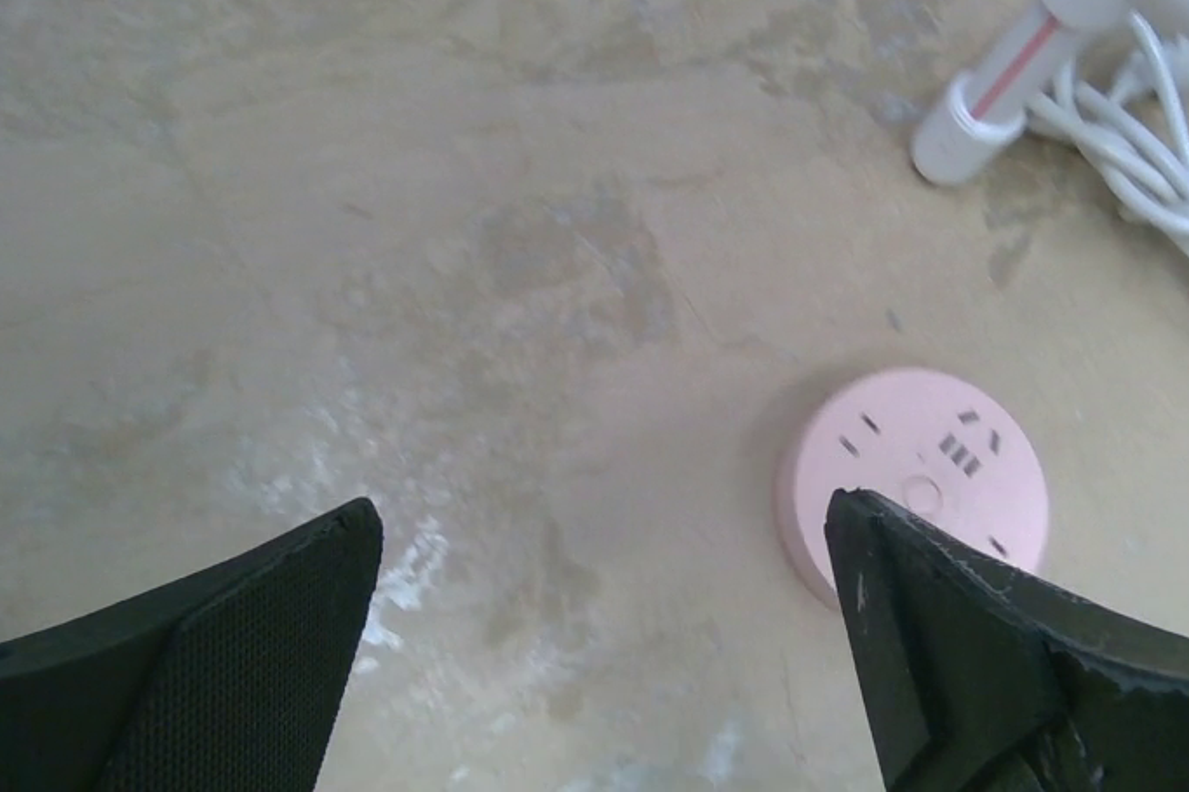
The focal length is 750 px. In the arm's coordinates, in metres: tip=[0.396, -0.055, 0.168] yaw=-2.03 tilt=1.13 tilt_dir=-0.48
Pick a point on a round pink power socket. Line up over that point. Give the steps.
Round pink power socket: pixel (913, 439)
Where the gripper would land: (611, 553)
Gap right in the image ≈ 0.115 m
Gap up in the image ≈ 0.042 m
Image right, in the arm's axes = (cos(yaw), sin(yaw)) = (cos(-2.03), sin(-2.03)) = (-0.443, -0.896)
Image up, in the arm's axes = (-sin(yaw), cos(yaw)) = (0.896, -0.443)
Move = gap right · image right + gap up · image up = 0.115 · (-0.443, -0.896) + 0.042 · (0.896, -0.443) = (-0.013, -0.122) m
New position = tip + move = (0.396, -0.055) + (-0.013, -0.122) = (0.383, -0.177) m
Length of the move = √((-0.013)² + (-0.122)²) = 0.123 m
Lined up before moving (within 0.02 m)? 0.123 ≥ 0.02, so no
